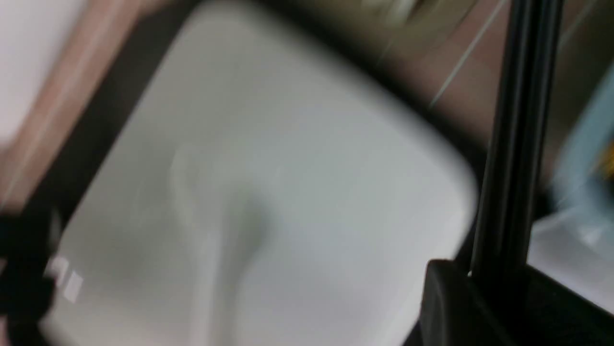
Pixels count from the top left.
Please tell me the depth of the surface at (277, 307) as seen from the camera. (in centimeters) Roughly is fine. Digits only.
30
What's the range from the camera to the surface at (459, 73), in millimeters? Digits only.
280
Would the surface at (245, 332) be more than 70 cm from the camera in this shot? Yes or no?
no
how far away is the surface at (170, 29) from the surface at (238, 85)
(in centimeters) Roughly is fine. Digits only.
6
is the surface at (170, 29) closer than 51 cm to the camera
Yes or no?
yes
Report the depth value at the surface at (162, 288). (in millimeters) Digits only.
312
